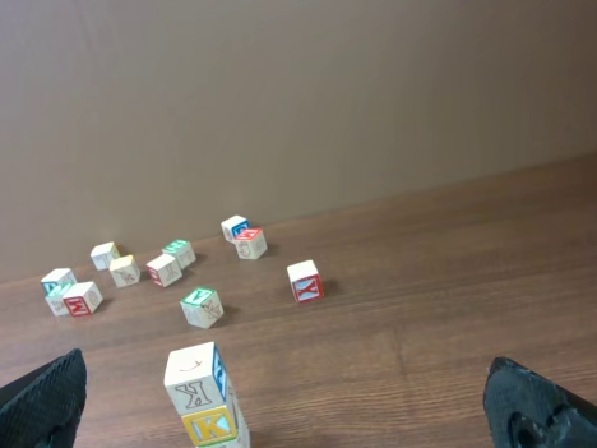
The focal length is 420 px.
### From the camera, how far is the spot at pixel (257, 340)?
0.404 meters

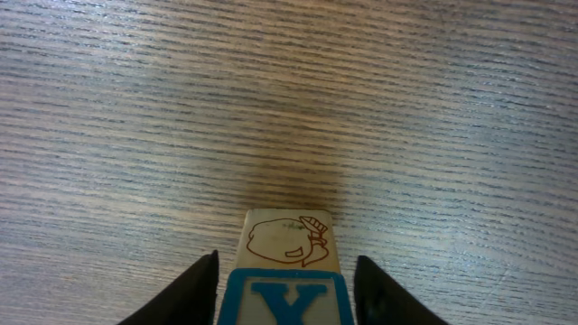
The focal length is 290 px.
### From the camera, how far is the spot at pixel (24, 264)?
0.122 meters

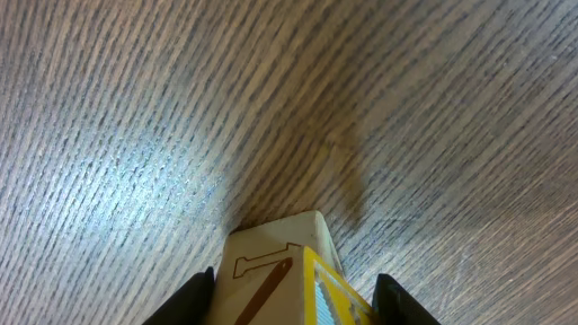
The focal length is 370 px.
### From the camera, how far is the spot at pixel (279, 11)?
0.082 meters

